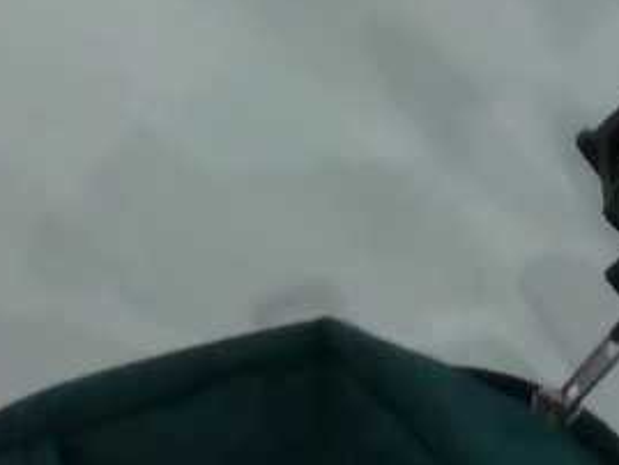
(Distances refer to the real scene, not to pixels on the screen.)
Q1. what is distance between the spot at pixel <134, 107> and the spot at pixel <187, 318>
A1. That's roughly 88 millimetres.

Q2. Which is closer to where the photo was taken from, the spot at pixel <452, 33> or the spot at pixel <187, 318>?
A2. The spot at pixel <187, 318> is nearer the lens.

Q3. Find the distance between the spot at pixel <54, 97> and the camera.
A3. Roughly 484 millimetres.

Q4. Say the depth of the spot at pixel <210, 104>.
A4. That's 530 millimetres.

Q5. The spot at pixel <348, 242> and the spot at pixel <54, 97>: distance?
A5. approx 125 millimetres

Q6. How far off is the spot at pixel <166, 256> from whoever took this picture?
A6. About 474 millimetres from the camera.

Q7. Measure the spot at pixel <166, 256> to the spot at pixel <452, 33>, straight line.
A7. Around 232 millimetres.

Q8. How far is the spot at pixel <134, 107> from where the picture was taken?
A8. About 505 millimetres.

